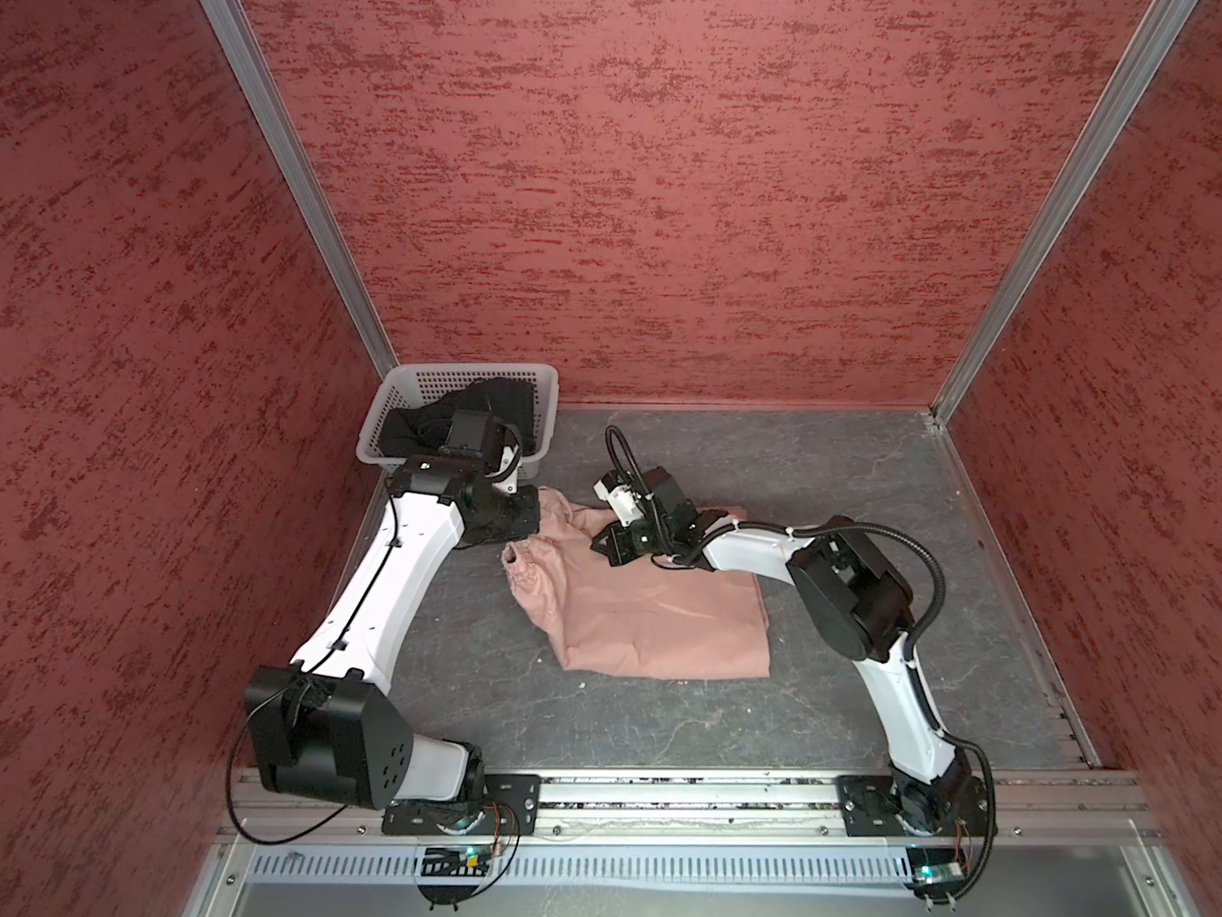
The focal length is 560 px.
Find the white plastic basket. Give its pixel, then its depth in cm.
(406, 386), 116.5 cm
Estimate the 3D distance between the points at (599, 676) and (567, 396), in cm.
62.9
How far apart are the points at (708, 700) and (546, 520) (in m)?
0.36
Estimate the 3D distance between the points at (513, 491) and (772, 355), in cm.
65.7
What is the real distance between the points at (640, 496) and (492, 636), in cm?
34.9
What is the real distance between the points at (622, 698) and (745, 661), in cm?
19.5
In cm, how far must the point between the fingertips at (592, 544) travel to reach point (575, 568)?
5.0
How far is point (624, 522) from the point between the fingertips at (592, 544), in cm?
10.9
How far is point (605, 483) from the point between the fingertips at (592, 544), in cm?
12.2
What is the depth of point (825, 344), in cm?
113.5
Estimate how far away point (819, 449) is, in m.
1.18
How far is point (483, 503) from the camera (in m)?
0.60
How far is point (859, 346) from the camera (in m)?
1.14
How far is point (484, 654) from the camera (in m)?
0.89
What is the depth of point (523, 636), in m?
0.91
